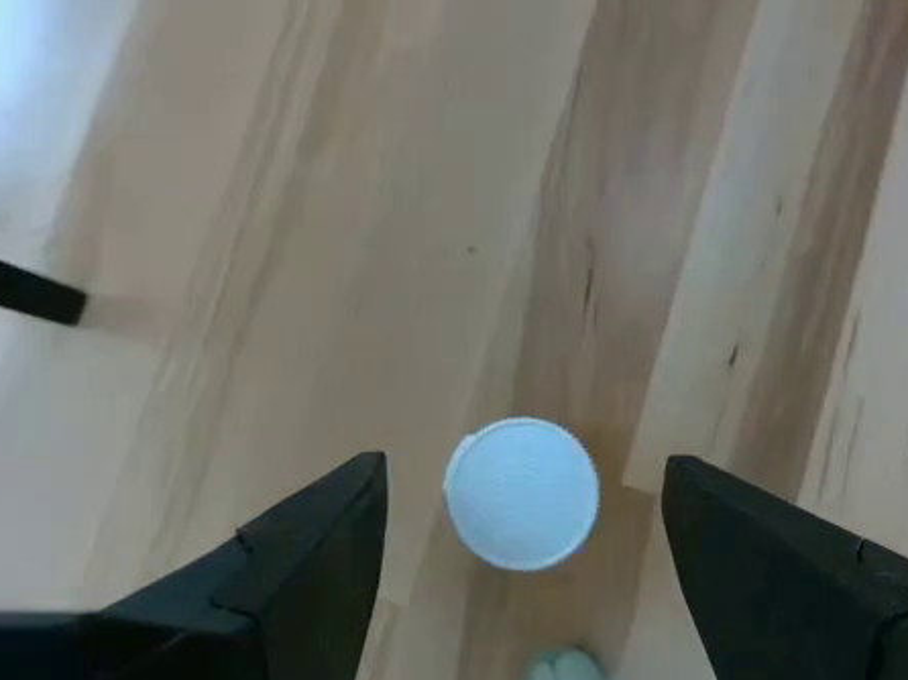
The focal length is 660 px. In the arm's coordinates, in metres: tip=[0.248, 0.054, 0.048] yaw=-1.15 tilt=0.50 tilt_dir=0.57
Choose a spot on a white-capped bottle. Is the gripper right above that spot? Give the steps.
White-capped bottle: pixel (520, 491)
Going straight down, the gripper lands at: (539, 486)
Gap right in the picture ≈ -0.004 m
Gap up in the picture ≈ -0.002 m
Picture right, in the arm's axes = (cos(yaw), sin(yaw)) = (cos(-1.15), sin(-1.15)) = (0.408, -0.913)
Picture up, in the arm's axes = (-sin(yaw), cos(yaw)) = (0.913, 0.408)
Move = gap right × picture right + gap up × picture up = -0.004 × (0.408, -0.913) + (-0.002) × (0.913, 0.408) = (-0.003, 0.003) m
Target = tip + move = (0.248, 0.054) + (-0.003, 0.003) = (0.245, 0.057) m
Distance to move = √((-0.003)² + 0.003²) = 0.004 m
Lined up (within 0.02 m)? 0.004 < 0.02, so yes
